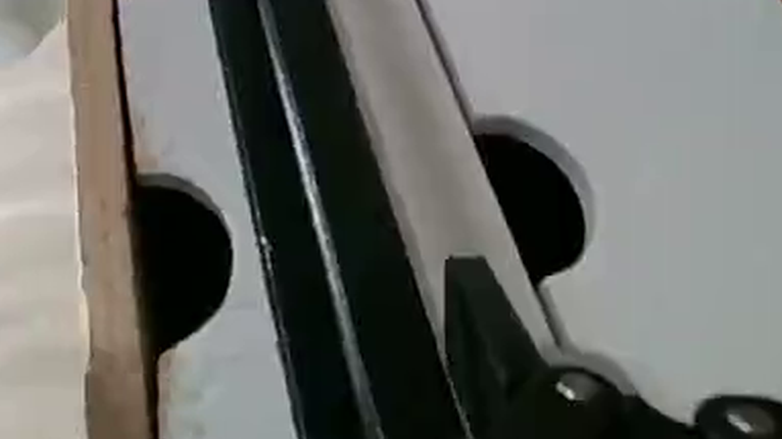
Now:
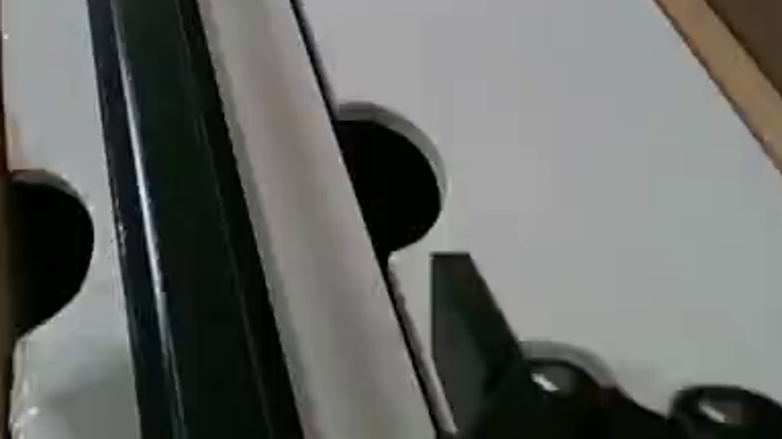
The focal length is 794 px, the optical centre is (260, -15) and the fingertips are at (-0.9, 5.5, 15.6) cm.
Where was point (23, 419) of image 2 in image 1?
out of view
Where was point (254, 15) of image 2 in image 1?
[381, 19]
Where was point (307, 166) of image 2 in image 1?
[450, 179]
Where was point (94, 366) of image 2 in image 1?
[244, 387]
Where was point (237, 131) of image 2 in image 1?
[378, 141]
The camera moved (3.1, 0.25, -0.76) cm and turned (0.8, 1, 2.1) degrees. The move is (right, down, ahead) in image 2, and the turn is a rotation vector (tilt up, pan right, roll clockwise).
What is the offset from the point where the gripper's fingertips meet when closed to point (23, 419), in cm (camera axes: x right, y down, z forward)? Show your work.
In image 1: out of view, so can't triangulate
Depth by eye ≈ 15.4 cm
Right of the camera = (x − centre x) × depth / focal length = (23 − 260) × 15.4 / 794 = -4.6 cm
Down from the camera = (y − centre y) × depth / focal length = (419 − (-15)) × 15.4 / 794 = 8.4 cm
Offset = (right, down, depth) − fingertips = (-4.6, 8.4, 15.4) − (-0.9, 5.5, 15.6) = (-3.7, 2.9, -0.2) cm
If I closed now, would that point be between the fingertips? no
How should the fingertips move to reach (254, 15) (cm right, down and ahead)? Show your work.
In image 1: (381, 19)
Lens distortion: small
Corrected for the turn = (381, 19) rotated by (-0.8, -1, -2.1) degrees = (368, 26)
Disparity in x = 368 − 254 = 114 px
Pixels from centre = 368 − 260 = 108 px
Depth = (focal length × move right − pixels from centre × move ahead) / disparity = (794 × 3.1 − 108 × (-0.76)) / 114 = (2461.4 − (-82.08)) / 114 = 2543.48 / 114 = 22.3 cm
Right of the camera = (x − centre x) × depth / focal length = (254 − 260) × 22.3 / 794 = -0.2 cm
Down from the camera = (y − centre y) × depth / focal length = (15 − (-15)) × 22.3 / 794 = 0.8 cm
Offset = (right, down, depth) − fingertips = (-0.2, 0.8, 22.3) − (-0.9, 5.5, 15.6) = (0.7, -4.7, 6.7) cm
If I closed now, would that point be between the fingertips? no
